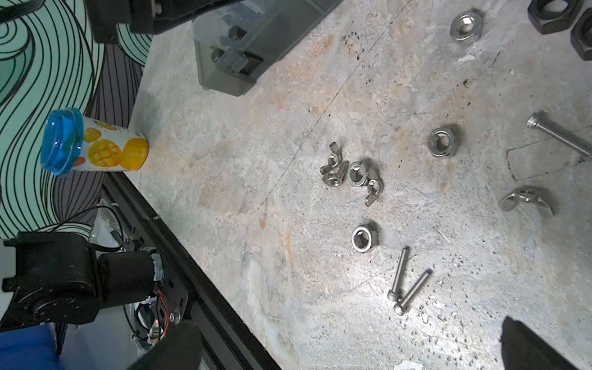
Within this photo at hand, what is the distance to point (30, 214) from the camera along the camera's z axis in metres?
0.655

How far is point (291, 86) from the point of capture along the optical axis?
0.320 m

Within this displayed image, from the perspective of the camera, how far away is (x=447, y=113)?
19.9cm

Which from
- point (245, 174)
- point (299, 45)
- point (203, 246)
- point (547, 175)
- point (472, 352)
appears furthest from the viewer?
point (203, 246)

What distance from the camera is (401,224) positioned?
0.219 meters

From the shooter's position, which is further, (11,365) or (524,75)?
(11,365)

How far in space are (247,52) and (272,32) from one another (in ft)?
0.111

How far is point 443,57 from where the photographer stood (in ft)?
0.671

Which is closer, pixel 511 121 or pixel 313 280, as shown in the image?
pixel 511 121

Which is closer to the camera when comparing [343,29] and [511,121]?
[511,121]

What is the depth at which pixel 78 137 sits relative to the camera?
48.1cm

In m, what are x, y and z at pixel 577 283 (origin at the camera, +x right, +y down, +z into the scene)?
(0.150, 0.050, 0.144)

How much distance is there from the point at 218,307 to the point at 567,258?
335 millimetres

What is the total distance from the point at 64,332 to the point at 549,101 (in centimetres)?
94.0

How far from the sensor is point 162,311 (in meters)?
0.437

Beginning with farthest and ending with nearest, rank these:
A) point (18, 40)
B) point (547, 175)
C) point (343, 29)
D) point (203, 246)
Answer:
point (18, 40)
point (203, 246)
point (343, 29)
point (547, 175)

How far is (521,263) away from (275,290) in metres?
0.215

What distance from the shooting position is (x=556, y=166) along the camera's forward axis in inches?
6.04

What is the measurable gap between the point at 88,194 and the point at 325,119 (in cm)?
61.8

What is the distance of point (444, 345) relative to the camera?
0.191 metres

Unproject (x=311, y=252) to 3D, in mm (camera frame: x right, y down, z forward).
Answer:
(17, 57, 279)

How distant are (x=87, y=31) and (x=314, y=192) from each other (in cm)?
56.5

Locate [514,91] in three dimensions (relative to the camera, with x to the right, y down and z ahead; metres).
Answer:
(0.138, -0.055, 0.171)
